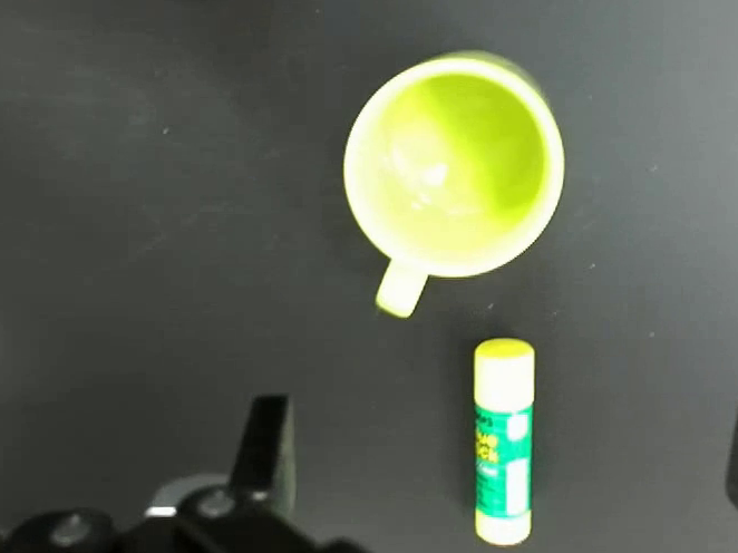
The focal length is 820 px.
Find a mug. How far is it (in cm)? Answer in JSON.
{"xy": [456, 144], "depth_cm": 37.6}
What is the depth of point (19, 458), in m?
0.537
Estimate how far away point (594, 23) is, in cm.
38.3
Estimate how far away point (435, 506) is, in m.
0.490
